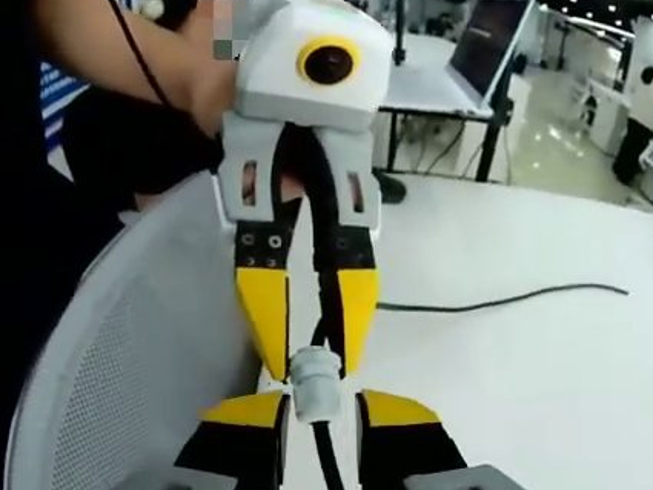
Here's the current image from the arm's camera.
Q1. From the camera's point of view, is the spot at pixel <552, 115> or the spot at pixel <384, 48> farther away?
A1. The spot at pixel <552, 115>

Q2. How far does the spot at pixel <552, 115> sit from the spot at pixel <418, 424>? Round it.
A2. 468 centimetres

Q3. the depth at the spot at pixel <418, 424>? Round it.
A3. 8 centimetres

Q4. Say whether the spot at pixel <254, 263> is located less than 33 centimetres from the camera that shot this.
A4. Yes

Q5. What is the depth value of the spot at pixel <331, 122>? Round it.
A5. 16 centimetres

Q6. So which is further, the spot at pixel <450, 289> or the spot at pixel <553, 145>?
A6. The spot at pixel <553, 145>

